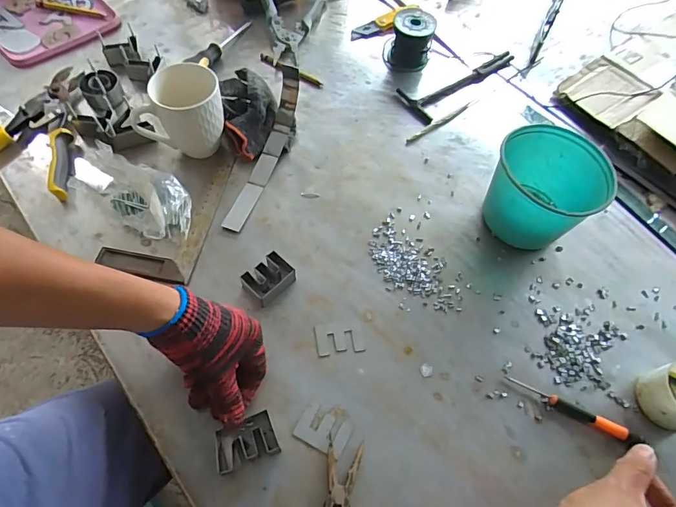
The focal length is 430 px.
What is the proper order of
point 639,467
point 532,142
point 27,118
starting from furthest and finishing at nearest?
point 27,118
point 532,142
point 639,467

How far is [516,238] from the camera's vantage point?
55.9 centimetres

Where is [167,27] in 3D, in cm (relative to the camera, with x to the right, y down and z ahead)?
(-29.2, -38.6, 74.1)

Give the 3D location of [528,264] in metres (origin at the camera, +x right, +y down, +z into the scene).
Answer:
(0.246, 0.015, 0.560)

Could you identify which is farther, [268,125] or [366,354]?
[268,125]

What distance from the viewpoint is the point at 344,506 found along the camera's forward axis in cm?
40.7

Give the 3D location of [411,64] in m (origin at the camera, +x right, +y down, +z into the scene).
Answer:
(0.123, -0.314, 0.722)

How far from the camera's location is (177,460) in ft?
1.412

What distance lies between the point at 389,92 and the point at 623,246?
40.9 centimetres

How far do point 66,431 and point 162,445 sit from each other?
0.105 metres

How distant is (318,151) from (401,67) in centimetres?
23.0

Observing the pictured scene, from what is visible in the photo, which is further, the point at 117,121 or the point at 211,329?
the point at 117,121

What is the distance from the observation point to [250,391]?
0.447 meters

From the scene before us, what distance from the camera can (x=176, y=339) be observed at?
0.381 m

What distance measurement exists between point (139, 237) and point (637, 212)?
0.672 metres

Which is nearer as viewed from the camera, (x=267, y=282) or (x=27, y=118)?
(x=267, y=282)

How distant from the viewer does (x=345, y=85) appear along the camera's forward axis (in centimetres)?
71.4

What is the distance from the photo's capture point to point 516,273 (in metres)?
0.553

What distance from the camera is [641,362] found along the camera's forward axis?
0.501 metres

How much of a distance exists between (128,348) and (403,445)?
31.5 cm

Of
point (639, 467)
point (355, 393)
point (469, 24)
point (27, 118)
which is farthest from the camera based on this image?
point (469, 24)

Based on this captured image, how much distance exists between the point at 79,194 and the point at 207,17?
41.0 centimetres

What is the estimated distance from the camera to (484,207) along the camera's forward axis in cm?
58.4
